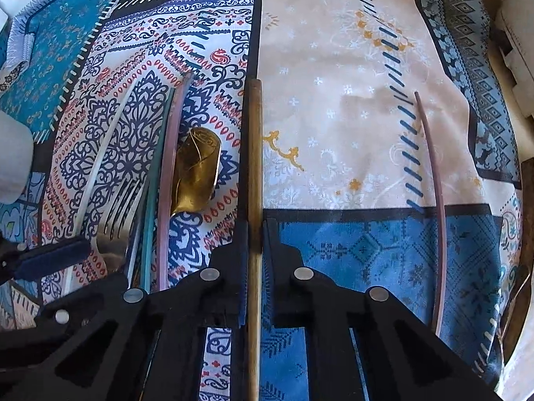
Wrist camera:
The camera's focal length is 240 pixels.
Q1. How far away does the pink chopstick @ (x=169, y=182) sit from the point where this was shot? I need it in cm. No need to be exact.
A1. ~13 cm

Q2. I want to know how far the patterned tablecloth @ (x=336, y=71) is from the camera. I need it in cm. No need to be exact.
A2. ~15 cm

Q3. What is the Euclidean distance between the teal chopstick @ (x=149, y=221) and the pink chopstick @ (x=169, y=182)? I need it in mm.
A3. ~25 mm

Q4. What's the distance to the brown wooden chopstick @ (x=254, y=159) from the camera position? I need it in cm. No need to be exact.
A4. ~13 cm

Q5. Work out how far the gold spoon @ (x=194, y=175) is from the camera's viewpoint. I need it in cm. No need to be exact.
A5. ~13 cm

